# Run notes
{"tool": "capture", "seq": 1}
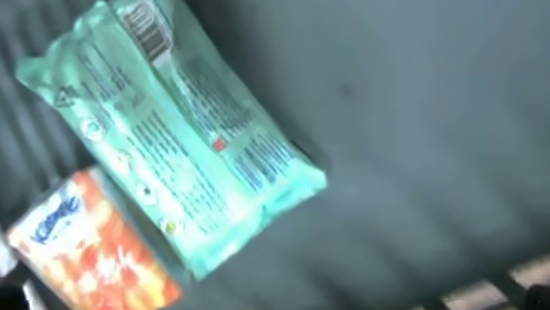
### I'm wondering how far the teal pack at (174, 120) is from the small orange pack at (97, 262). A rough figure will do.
75 millimetres

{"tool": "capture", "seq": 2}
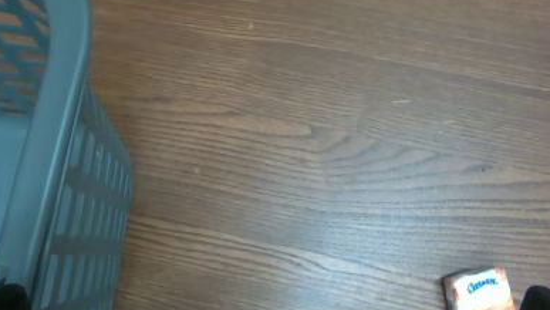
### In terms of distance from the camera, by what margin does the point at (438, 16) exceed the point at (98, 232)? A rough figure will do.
186 millimetres

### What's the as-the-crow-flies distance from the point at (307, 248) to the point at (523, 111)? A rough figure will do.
269 millimetres

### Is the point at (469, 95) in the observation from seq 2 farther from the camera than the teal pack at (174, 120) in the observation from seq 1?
yes

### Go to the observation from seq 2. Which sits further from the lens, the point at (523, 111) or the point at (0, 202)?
the point at (523, 111)

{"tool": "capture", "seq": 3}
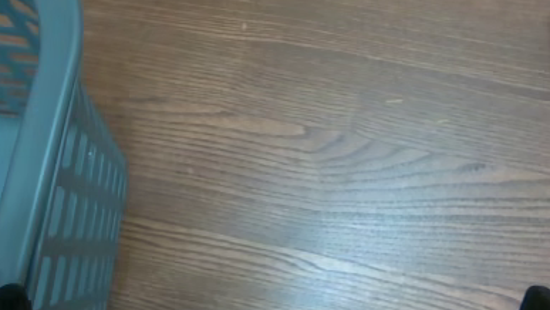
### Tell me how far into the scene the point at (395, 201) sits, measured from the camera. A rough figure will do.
462 millimetres

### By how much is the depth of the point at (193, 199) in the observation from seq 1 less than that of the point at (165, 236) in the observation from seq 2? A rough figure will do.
234 millimetres

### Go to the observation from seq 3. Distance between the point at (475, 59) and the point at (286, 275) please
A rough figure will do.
306 millimetres

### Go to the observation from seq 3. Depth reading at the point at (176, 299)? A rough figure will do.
434 millimetres

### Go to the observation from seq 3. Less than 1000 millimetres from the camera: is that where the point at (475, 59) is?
yes

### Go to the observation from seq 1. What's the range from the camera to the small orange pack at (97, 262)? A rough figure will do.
210 millimetres

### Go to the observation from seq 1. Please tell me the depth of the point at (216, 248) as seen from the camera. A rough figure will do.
223 millimetres

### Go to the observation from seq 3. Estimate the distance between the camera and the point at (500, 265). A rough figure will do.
451 millimetres

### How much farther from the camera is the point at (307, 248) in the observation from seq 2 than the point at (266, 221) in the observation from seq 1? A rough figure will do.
227 millimetres

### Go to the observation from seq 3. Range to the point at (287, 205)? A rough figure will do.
457 millimetres

